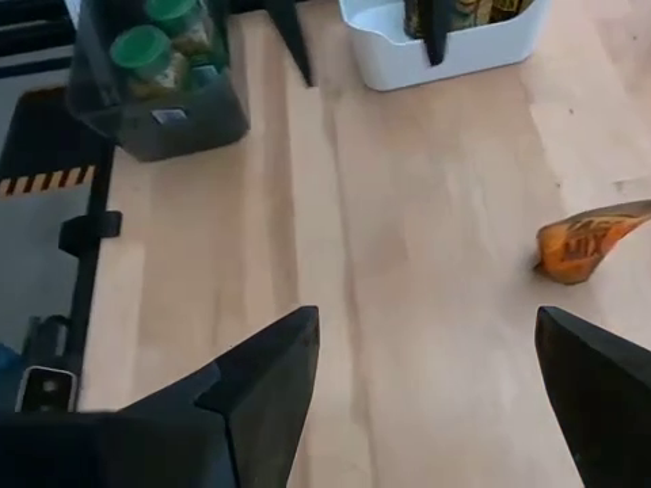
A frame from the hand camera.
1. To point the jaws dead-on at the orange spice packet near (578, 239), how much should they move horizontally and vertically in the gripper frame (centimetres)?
right by 11.9 / down by 4.4
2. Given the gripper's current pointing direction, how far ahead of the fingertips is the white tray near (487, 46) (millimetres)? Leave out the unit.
359
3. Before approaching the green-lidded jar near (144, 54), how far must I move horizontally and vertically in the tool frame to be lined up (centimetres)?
left by 20.2 / up by 7.5
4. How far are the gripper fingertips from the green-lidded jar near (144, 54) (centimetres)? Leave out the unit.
35.5
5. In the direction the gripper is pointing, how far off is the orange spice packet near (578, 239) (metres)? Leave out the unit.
0.183
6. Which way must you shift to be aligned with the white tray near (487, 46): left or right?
right
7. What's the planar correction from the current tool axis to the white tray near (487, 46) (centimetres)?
right by 8.5 / up by 8.6
